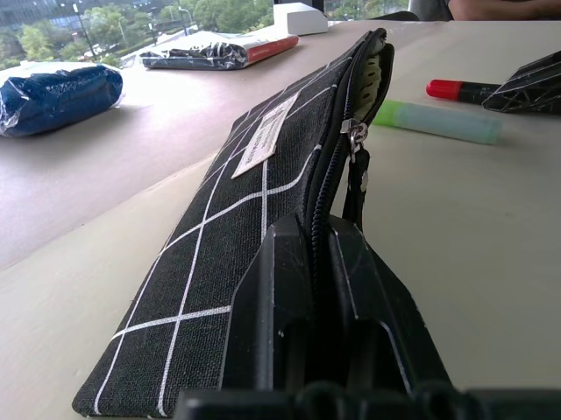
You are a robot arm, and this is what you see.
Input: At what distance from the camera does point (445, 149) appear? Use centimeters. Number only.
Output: 23.8
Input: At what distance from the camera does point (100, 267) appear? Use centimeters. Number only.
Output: 17.5
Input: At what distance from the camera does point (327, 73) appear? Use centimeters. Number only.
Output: 15.5
